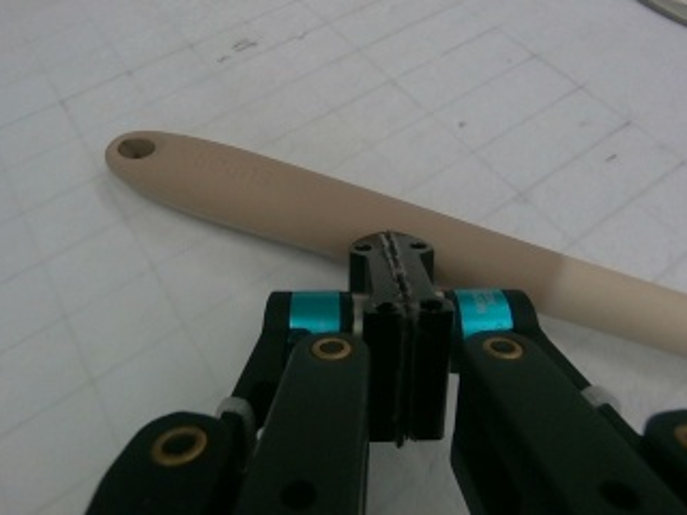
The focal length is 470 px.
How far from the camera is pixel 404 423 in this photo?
7.9cm

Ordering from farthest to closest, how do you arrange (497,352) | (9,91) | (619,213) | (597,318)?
1. (9,91)
2. (619,213)
3. (597,318)
4. (497,352)

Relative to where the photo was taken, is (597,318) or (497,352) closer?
(497,352)

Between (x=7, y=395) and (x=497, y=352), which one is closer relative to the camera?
(x=497, y=352)

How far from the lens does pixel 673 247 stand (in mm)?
121

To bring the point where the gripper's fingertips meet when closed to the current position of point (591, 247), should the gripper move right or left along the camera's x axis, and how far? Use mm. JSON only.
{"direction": "right", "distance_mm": 57}

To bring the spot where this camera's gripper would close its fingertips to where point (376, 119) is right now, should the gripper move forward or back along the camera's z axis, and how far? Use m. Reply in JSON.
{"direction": "forward", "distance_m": 0.034}

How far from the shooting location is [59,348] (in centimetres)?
11.1

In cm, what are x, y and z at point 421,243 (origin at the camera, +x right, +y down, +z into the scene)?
(1.5, -0.3, 9.0)

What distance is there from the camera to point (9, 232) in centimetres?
12.8

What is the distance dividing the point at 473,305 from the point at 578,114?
0.10m

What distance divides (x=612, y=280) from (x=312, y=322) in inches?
2.48

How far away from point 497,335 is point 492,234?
0.04m

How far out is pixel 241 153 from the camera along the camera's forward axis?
0.12 m

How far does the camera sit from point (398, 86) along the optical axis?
0.15 metres

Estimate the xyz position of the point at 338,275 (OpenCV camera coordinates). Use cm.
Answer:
(-0.1, 0.4, 10.9)

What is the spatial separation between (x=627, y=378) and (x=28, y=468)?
0.13 meters

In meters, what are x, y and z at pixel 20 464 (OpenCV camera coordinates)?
(-0.069, 0.044, 0.098)

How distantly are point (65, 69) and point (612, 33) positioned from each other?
195 mm

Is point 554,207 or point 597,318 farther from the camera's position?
point 554,207

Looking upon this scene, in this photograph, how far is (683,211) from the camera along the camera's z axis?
0.13m

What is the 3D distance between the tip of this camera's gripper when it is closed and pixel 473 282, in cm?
2.5

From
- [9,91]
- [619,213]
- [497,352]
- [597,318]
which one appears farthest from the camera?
[9,91]

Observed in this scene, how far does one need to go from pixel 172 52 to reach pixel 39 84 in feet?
0.15

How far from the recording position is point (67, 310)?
0.12m

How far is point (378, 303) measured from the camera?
74mm

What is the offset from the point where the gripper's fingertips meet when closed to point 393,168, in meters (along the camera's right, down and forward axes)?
(0.007, -0.032, 0.024)
